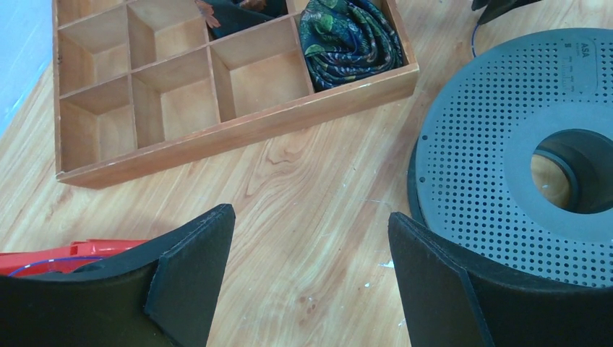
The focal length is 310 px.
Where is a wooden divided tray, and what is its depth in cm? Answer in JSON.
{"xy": [173, 95], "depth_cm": 34.1}
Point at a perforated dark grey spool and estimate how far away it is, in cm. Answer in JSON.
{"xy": [530, 92], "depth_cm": 20.8}
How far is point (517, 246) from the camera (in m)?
0.191
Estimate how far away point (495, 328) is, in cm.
6.3
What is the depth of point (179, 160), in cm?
31.4
